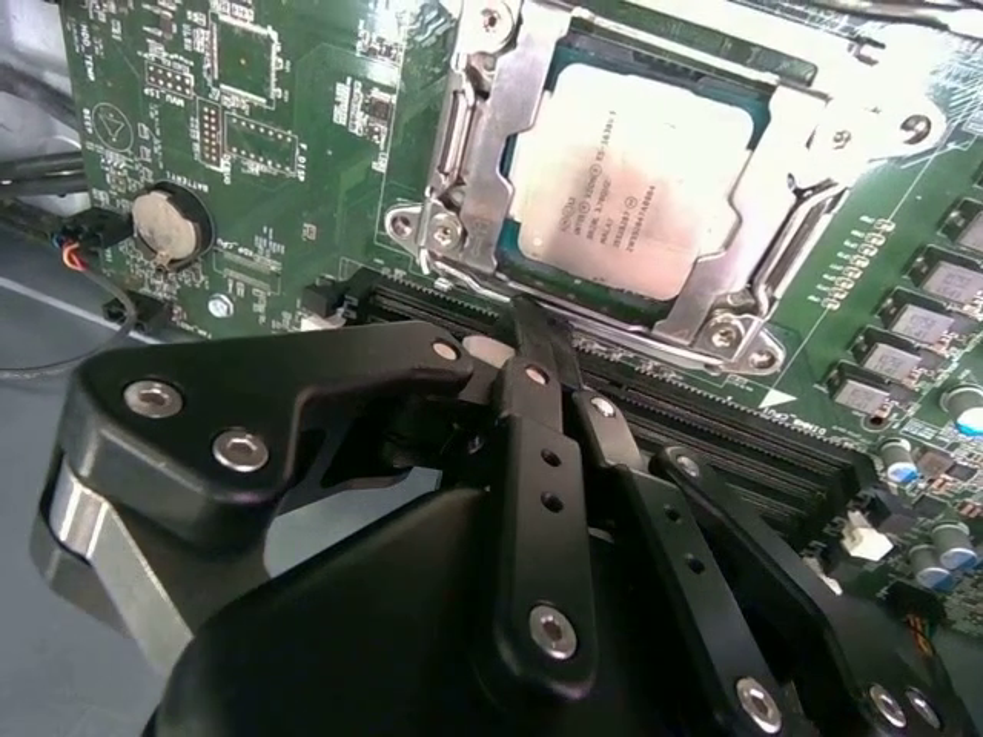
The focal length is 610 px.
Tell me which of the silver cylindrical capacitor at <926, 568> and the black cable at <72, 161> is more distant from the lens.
black cable

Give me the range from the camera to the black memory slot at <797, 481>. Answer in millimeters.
160

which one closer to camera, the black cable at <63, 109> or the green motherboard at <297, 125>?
green motherboard

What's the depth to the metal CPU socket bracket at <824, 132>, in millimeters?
113

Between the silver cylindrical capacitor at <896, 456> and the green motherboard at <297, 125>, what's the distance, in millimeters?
167

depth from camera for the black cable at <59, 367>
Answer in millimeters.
171

